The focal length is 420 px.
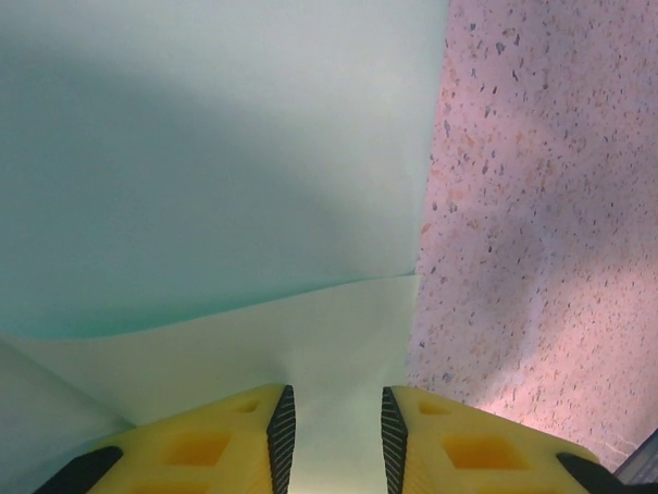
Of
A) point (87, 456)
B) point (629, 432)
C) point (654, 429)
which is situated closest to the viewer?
point (87, 456)

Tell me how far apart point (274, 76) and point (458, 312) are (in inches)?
3.64

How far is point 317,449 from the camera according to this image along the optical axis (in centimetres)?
10.5

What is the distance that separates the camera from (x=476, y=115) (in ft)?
0.398

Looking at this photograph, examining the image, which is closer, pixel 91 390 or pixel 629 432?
pixel 91 390

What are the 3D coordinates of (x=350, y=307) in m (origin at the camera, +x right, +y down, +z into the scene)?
(0.005, 0.015, 0.102)

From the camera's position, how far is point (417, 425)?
0.228ft

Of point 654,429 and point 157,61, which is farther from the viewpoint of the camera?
point 654,429

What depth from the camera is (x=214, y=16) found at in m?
0.070

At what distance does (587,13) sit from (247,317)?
0.164 metres

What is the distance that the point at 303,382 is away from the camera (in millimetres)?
98

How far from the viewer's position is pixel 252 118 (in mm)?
78

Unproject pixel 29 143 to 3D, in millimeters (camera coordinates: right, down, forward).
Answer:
(-41, -14, 57)

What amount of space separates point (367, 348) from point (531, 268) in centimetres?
8.8

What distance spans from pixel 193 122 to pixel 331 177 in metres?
0.032

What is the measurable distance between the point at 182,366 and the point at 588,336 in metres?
0.221

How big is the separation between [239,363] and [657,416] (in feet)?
1.544

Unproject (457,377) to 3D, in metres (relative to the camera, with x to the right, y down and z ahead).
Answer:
(0.043, 0.044, 0.142)

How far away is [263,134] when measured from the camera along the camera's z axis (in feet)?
0.261

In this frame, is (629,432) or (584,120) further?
(629,432)

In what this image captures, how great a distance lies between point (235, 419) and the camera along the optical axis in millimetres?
72

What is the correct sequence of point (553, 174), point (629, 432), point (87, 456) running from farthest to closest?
point (629, 432)
point (553, 174)
point (87, 456)

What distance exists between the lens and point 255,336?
0.086 meters
